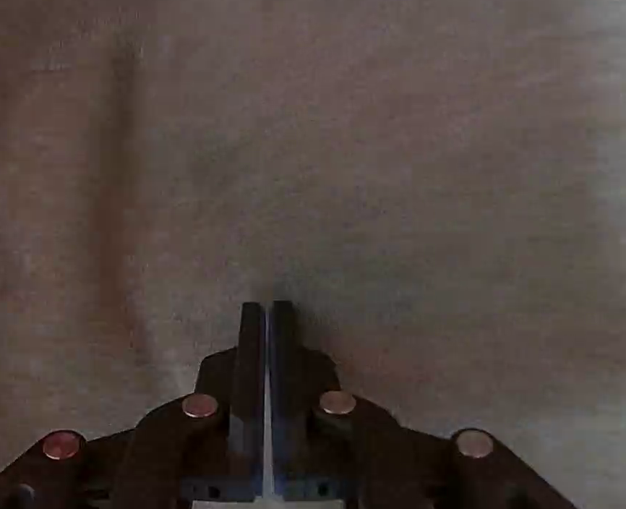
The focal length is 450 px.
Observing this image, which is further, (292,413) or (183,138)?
(183,138)

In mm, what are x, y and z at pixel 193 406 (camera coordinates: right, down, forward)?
(-23, 31, 84)

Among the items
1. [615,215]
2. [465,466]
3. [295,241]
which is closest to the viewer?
[465,466]

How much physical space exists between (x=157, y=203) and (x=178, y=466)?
4.24 inches

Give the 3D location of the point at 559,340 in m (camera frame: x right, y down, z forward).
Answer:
(0.069, 0.025, 0.109)

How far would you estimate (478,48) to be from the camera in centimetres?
11.3

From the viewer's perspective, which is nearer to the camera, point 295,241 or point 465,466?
point 465,466

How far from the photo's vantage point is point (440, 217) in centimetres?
12.1

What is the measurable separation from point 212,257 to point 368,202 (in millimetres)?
56

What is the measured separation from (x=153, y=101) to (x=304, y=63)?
0.063m

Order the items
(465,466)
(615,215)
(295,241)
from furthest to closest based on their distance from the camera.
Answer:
(295,241) > (615,215) > (465,466)

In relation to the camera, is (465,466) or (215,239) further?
(215,239)

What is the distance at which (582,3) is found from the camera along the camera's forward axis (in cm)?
9.7

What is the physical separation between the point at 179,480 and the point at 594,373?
4.27 inches

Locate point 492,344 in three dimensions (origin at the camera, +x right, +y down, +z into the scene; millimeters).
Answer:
(51, 26, 116)

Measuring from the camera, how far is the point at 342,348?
0.133 metres

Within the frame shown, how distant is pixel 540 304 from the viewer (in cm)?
11.1

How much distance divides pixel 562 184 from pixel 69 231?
16.5 centimetres

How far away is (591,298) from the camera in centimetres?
10.5

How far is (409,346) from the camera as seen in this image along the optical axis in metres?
0.125

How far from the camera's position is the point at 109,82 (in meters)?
0.155

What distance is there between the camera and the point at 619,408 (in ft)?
0.334

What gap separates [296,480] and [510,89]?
110 mm
